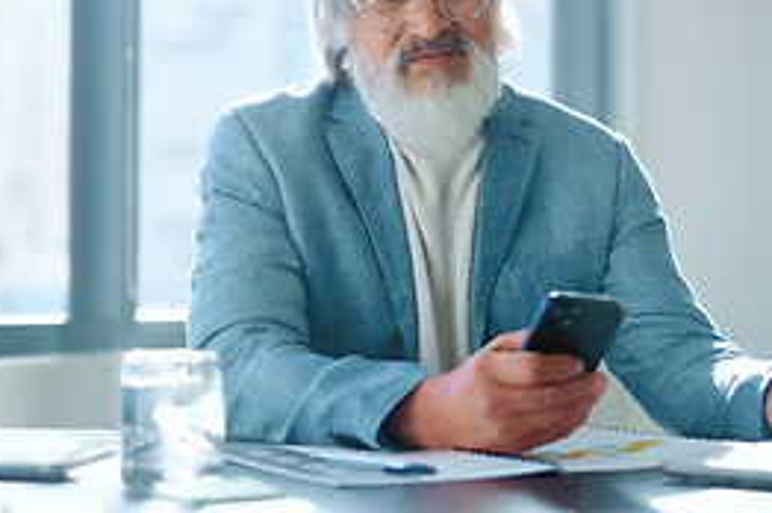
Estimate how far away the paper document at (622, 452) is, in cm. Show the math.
Edges: (535, 449), (715, 449)
Real size across the view ≈ 18.2 cm
Size in the image = 715 - 535 = 180 px
Focal length ≈ 1520 px
Depth = focal length * real size / size in the image = 1520 * 18.2 / 180 = 153.7 cm
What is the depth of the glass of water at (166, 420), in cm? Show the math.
Edges: (172, 348), (172, 482)
Real size across the view ≈ 11.2 cm
Size in the image = 482 - 348 = 134 px
Depth = focal length * real size / size in the image = 1520 * 11.2 / 134 = 127.0 cm
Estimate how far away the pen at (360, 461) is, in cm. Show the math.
Edges: (286, 451), (436, 468)
Real size across the view ≈ 13.9 cm
Size in the image = sqrt((436 - 286)^2 + (468 - 451)^2) = 151 px
Depth = focal length * real size / size in the image = 1520 * 13.9 / 151 = 139.9 cm
